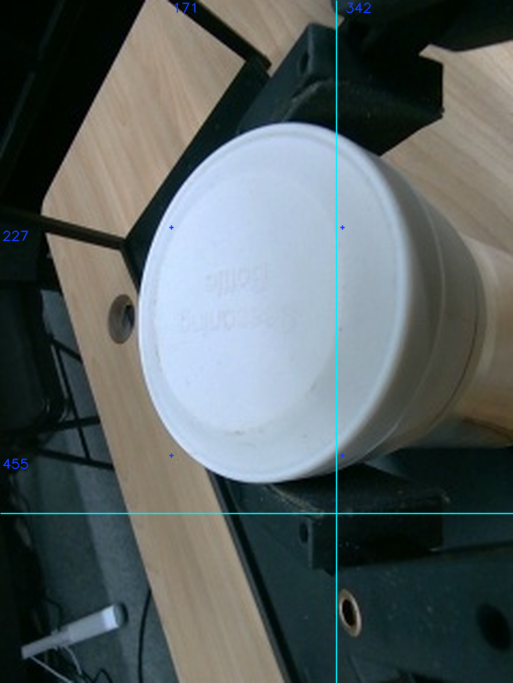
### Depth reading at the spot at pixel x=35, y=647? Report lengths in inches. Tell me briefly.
Close to 61.7 inches.

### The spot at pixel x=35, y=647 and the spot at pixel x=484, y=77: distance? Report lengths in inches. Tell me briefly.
Roughly 78.7 inches.

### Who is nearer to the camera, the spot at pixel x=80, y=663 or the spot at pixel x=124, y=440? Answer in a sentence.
It's the spot at pixel x=124, y=440.

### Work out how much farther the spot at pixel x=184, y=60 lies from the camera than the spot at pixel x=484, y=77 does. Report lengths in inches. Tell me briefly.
Roughly 6.9 inches farther from the camera.

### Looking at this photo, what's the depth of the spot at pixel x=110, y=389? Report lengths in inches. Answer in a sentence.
The spot at pixel x=110, y=389 sits about 18.6 inches away.

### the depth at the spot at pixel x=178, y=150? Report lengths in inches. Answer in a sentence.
It's 16.4 inches away.

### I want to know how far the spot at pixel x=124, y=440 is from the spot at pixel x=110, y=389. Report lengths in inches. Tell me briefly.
Close to 2.3 inches.

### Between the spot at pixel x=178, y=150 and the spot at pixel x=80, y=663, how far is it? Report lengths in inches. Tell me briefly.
75.6 inches or so.

